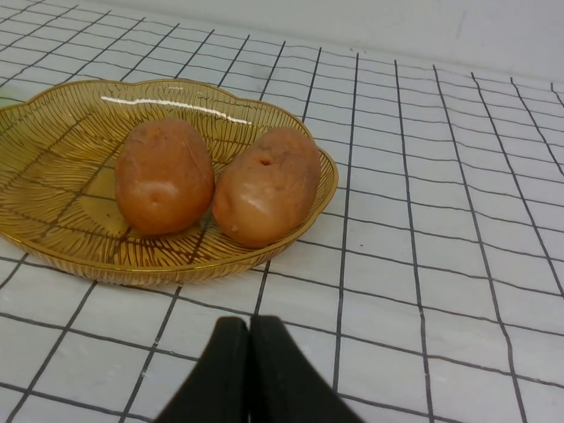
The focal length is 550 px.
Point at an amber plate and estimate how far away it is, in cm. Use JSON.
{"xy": [43, 145], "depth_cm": 42.4}
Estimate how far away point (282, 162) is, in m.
0.334
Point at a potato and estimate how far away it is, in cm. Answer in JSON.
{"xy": [164, 170], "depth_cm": 32.9}
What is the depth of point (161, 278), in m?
0.294
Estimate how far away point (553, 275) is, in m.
0.373
